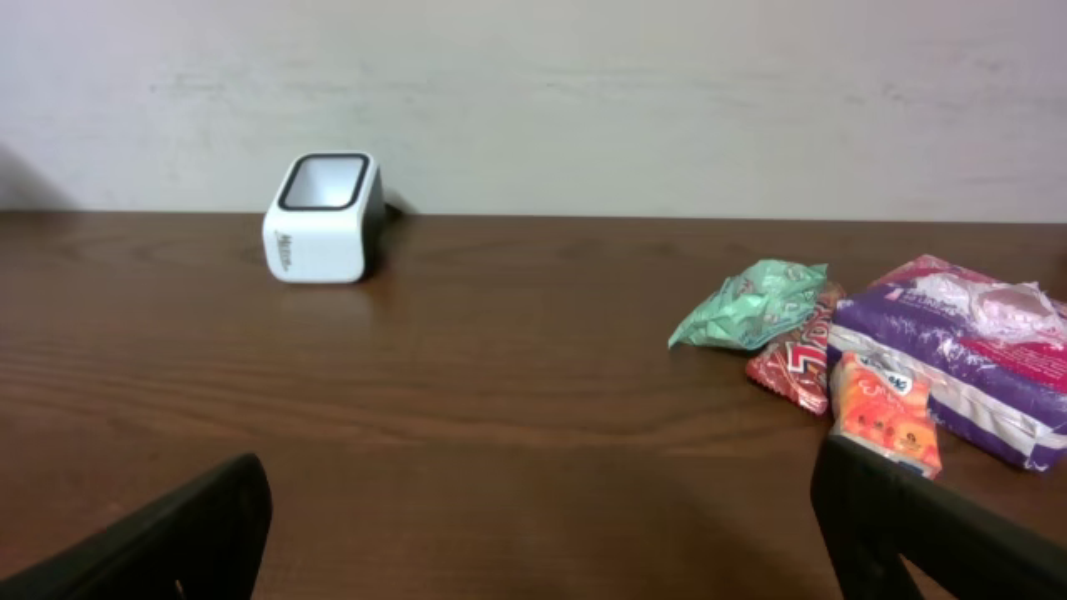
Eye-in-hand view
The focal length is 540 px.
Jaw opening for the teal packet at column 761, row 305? About 5.3 centimetres.
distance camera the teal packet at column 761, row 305 About 37.5 centimetres.
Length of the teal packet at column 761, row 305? My estimate is 12.0 centimetres.
